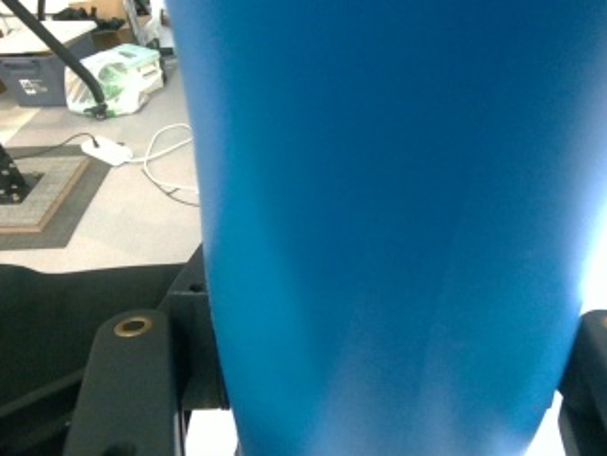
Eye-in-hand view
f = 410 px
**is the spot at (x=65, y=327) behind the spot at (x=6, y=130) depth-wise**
no

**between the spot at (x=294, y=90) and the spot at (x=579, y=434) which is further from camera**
the spot at (x=579, y=434)

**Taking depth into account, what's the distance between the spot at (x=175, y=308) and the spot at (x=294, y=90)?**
approx 0.055 m

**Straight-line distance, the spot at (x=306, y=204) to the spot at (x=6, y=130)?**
roughly 3.193 m

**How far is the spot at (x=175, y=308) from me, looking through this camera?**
Around 0.081 m.

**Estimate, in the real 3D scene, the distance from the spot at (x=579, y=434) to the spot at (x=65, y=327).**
My estimate is 0.398 m.

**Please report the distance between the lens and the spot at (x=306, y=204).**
0.047 m, roughly.

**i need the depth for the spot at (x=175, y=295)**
Roughly 0.081 m.

